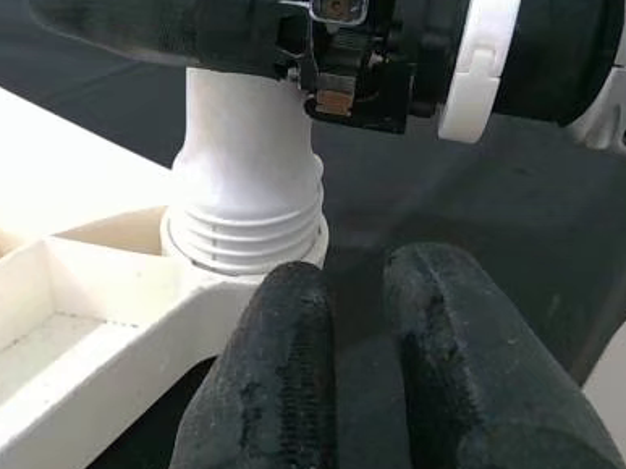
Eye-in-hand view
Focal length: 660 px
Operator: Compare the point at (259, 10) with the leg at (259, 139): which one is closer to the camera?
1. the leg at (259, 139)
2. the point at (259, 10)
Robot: 2. the point at (259, 10)
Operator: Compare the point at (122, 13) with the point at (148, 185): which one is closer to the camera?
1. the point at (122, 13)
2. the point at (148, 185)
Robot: 1. the point at (122, 13)
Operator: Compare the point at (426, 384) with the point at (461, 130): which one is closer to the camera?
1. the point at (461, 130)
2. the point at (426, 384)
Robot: 2. the point at (426, 384)
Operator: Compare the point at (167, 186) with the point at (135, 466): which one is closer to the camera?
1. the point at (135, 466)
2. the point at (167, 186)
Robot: 1. the point at (135, 466)
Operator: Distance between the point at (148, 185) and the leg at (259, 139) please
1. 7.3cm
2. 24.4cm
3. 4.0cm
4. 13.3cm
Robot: 1. 7.3cm
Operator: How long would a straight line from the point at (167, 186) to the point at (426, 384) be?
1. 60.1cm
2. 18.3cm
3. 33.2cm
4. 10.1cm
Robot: 2. 18.3cm
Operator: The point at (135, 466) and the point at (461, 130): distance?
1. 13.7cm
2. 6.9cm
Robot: 1. 13.7cm
